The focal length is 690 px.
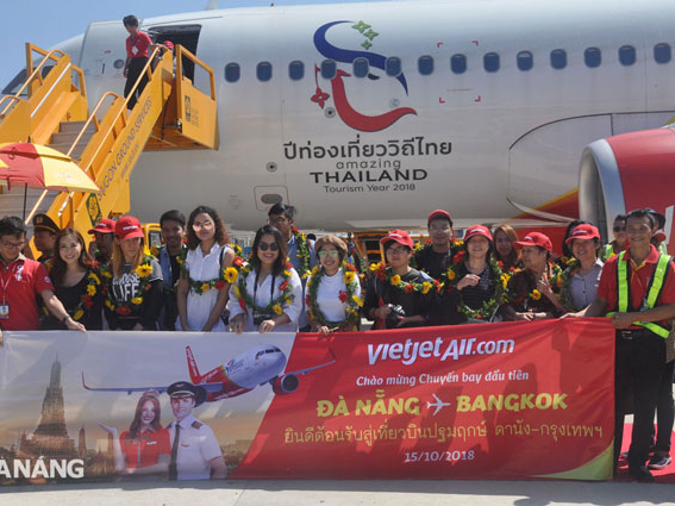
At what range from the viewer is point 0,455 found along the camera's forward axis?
466cm

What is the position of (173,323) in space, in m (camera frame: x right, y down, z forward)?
(-1.35, 0.58, 5.65)

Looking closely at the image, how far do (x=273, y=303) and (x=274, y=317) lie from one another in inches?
4.2

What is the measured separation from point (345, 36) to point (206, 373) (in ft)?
23.5

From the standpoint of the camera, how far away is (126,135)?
8.91 meters

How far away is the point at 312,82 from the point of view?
411 inches

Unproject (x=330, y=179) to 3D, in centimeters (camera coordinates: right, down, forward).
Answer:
(-11, -114, 1062)

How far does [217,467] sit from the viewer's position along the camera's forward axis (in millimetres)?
4637

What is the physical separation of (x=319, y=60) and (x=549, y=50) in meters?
3.46

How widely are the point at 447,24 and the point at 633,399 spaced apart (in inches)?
292

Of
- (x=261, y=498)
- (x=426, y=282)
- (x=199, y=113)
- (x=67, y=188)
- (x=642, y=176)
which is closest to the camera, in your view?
(x=261, y=498)

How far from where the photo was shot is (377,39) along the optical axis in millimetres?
10472

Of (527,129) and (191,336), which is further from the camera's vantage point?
(527,129)

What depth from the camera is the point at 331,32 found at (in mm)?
10562

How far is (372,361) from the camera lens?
4.78 m

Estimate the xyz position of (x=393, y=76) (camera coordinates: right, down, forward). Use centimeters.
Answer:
(84, -266, 1036)

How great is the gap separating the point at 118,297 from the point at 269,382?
136cm

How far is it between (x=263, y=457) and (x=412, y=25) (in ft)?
25.9

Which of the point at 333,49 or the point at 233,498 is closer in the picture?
the point at 233,498

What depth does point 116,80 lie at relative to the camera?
10.6 meters

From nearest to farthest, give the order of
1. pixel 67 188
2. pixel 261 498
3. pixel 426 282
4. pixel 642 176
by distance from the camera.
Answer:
pixel 261 498 → pixel 426 282 → pixel 67 188 → pixel 642 176

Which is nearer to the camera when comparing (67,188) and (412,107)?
(67,188)

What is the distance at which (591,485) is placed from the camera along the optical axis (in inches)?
176
